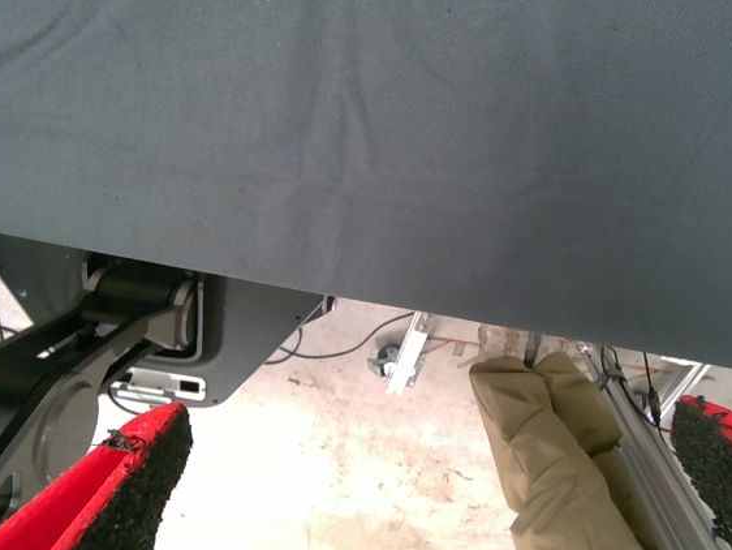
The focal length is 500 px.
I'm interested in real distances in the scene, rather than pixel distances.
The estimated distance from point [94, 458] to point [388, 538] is 188 centimeters.
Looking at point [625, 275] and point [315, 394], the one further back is point [315, 394].
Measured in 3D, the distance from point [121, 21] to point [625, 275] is 24 centimeters.
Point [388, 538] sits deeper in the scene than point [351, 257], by 149 centimeters.
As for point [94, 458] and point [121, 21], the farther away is point [121, 21].
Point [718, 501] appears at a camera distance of 8 centimeters.
